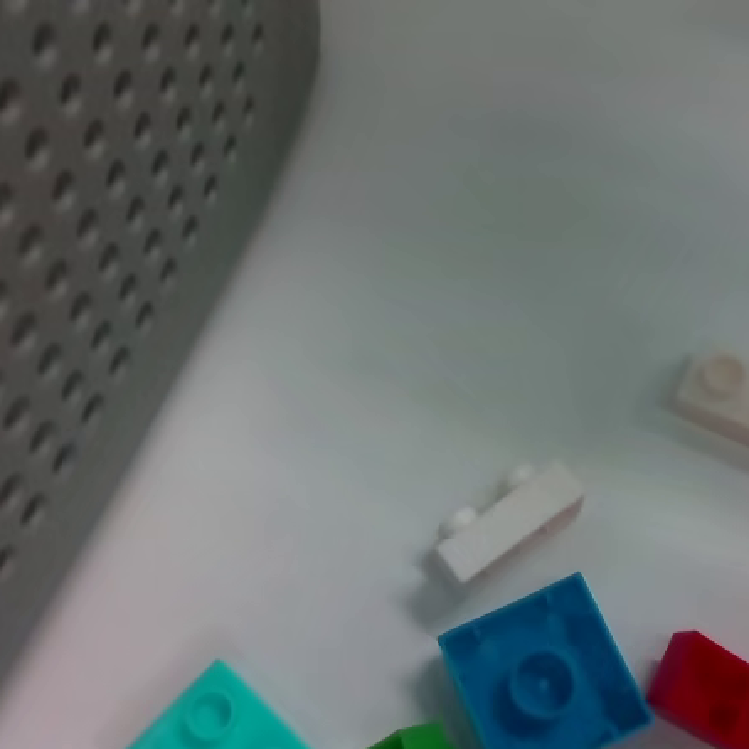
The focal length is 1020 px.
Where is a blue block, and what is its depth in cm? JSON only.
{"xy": [544, 680], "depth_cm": 20.1}
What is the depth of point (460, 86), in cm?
26.2
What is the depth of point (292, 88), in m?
0.235
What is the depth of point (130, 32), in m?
0.162
